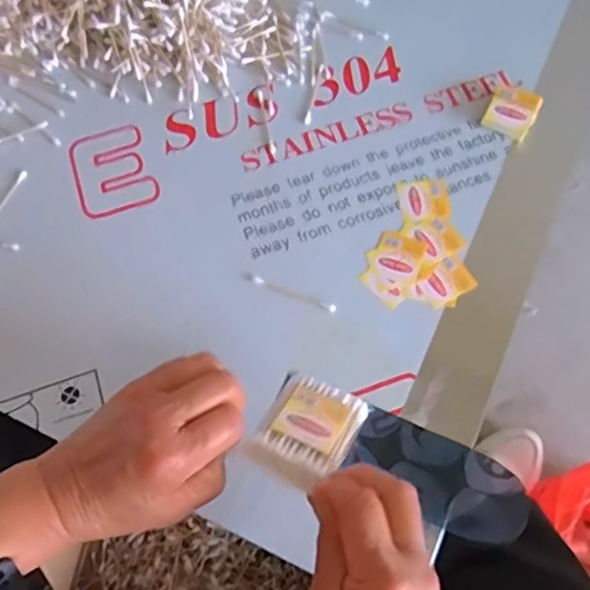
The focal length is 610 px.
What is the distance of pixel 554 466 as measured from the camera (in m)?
0.855

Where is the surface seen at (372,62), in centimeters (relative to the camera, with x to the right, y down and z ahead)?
(7.6, -22.8, 59.3)

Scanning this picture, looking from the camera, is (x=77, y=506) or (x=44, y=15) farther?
(x=44, y=15)

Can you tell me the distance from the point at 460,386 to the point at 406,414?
0.048 meters

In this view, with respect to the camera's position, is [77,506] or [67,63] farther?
[67,63]

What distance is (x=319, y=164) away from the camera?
0.551 m

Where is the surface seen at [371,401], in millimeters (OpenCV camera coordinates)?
(58, 80, 455)

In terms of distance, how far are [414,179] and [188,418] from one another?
0.313 m

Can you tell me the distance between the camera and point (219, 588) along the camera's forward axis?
753 mm

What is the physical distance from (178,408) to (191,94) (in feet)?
1.171

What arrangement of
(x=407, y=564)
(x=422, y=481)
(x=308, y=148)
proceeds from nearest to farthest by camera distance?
(x=407, y=564)
(x=422, y=481)
(x=308, y=148)

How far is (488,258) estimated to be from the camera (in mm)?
503

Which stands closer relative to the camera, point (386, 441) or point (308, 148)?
point (386, 441)

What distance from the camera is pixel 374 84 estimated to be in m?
0.581

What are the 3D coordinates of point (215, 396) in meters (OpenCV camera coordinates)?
(-0.045, 0.056, 0.338)

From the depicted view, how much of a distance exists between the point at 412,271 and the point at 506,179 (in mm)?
129

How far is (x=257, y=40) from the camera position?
23.49 inches

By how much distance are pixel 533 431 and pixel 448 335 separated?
48.3 centimetres

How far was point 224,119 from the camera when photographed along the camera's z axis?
0.573m

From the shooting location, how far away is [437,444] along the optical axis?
44.6 centimetres

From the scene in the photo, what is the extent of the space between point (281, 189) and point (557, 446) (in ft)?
1.976

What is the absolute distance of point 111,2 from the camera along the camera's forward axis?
56.4cm

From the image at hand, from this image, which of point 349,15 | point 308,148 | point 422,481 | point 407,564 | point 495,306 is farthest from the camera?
point 349,15
